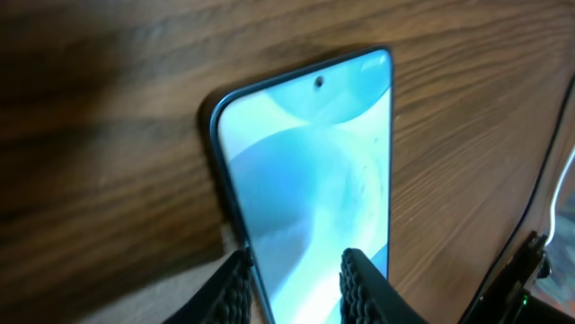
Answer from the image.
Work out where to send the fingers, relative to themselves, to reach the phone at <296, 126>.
right by 0.4 centimeters / up by 4.2 centimeters / forward by 1.7 centimeters
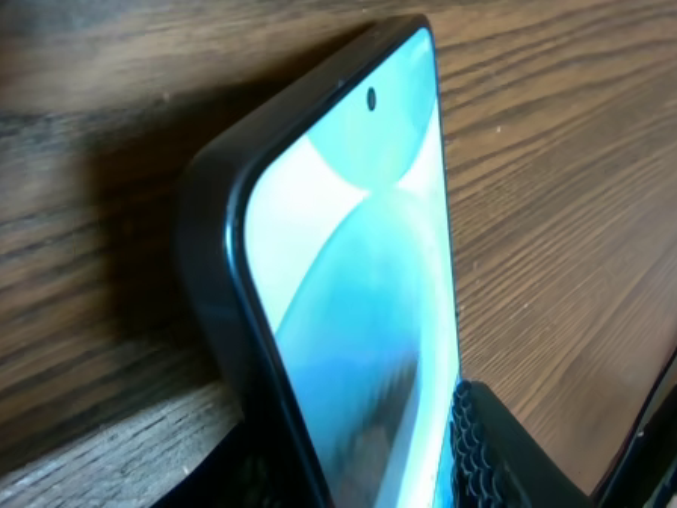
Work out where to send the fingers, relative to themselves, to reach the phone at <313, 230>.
left by 0.6 centimeters / up by 4.3 centimeters / back by 0.9 centimeters
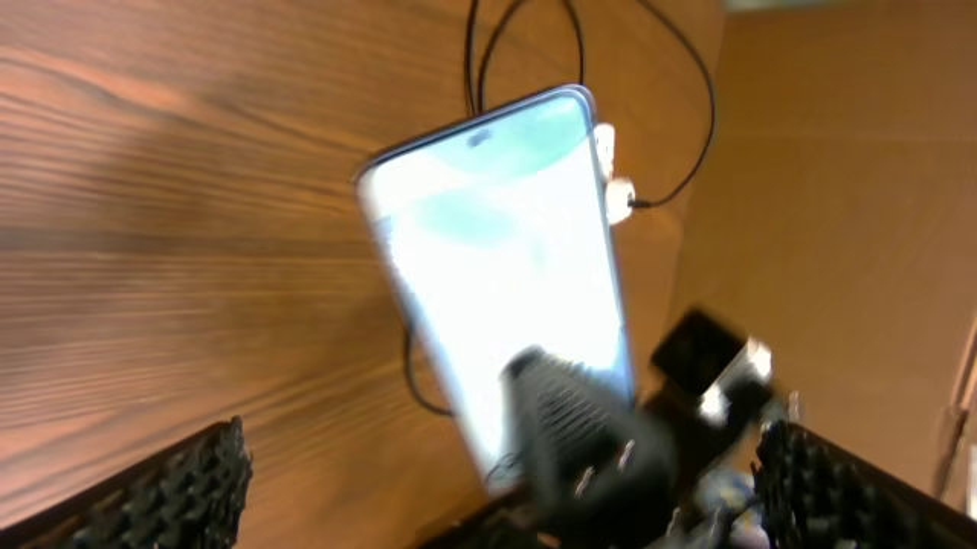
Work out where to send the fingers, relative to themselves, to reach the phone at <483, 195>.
left by 0.1 centimeters / up by 2.7 centimeters / forward by 7.5 centimeters
